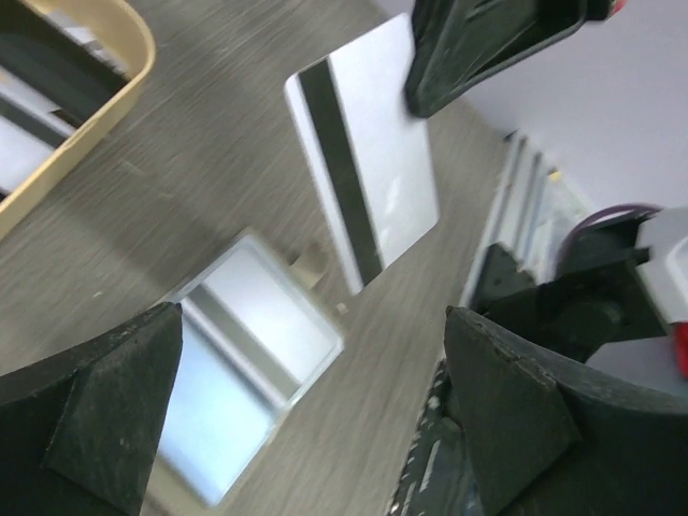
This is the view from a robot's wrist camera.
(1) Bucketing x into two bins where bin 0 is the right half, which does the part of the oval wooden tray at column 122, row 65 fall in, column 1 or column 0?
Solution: column 1
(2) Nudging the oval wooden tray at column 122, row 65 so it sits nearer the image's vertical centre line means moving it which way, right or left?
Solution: right
